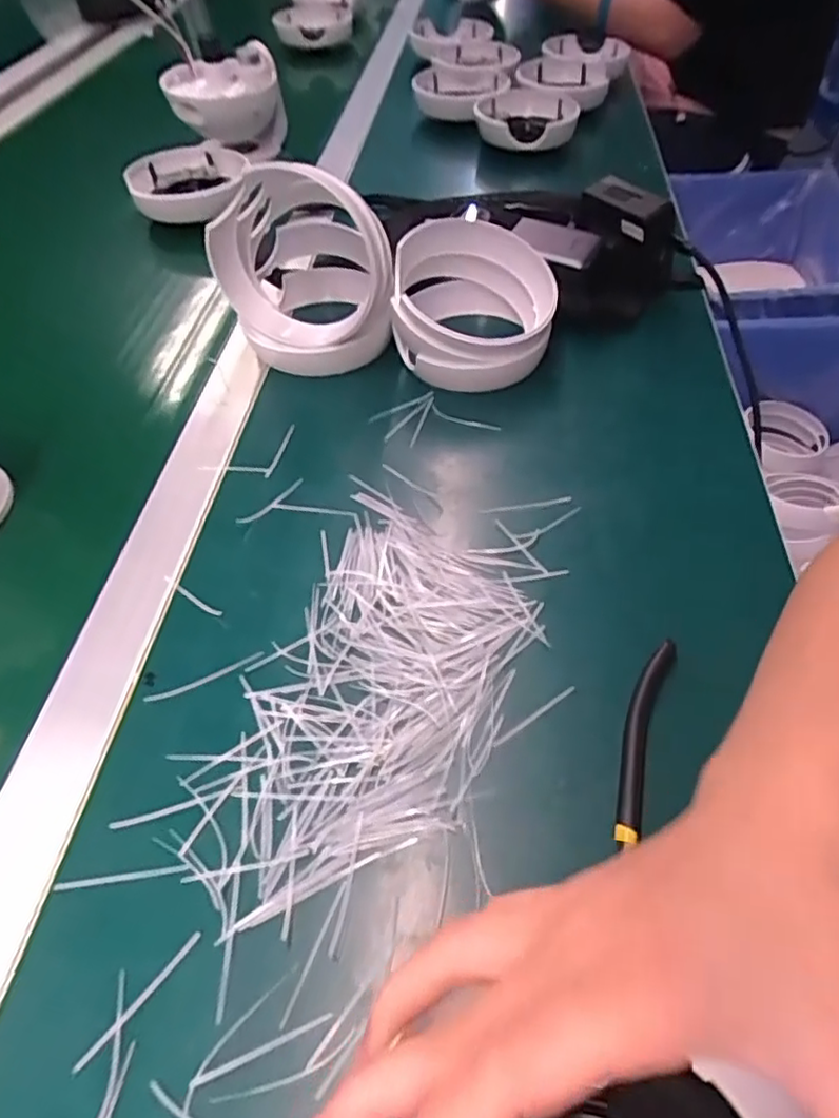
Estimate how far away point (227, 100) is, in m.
0.716
